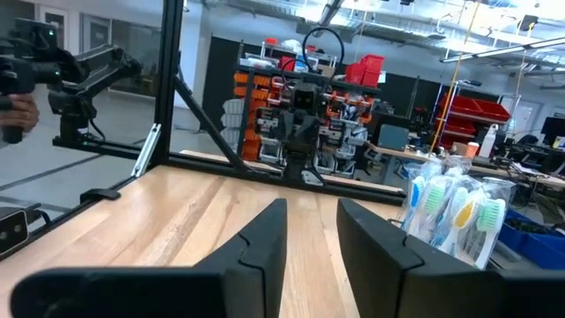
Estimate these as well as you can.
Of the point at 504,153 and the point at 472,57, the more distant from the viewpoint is the point at 472,57.
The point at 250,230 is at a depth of 8 centimetres.
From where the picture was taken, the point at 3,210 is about 34 centimetres away.
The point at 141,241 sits 42 centimetres from the camera.
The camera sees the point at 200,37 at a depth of 502 centimetres.
